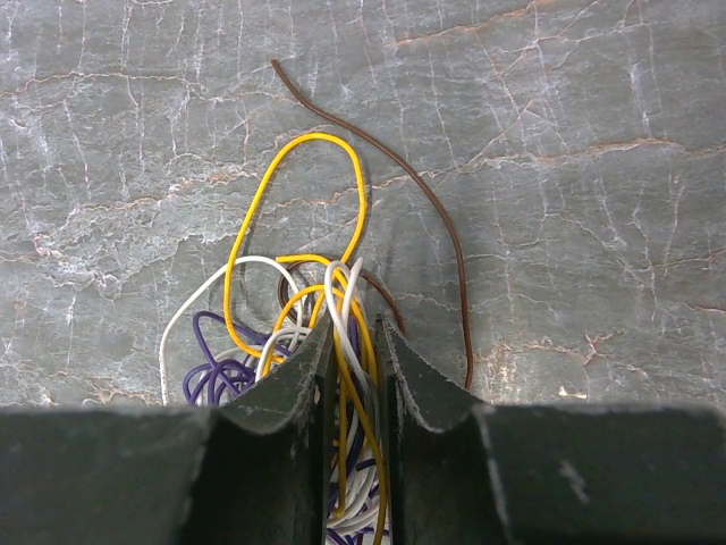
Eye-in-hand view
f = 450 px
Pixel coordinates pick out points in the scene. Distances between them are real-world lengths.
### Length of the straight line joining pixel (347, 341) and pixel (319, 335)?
12 mm

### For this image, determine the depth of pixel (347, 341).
133 mm

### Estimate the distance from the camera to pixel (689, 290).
142 mm

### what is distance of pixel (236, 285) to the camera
170 mm

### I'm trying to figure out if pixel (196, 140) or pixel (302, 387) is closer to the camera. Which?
Pixel (302, 387)

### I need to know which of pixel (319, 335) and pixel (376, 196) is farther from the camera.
Pixel (376, 196)

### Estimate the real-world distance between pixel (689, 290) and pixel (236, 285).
157 mm

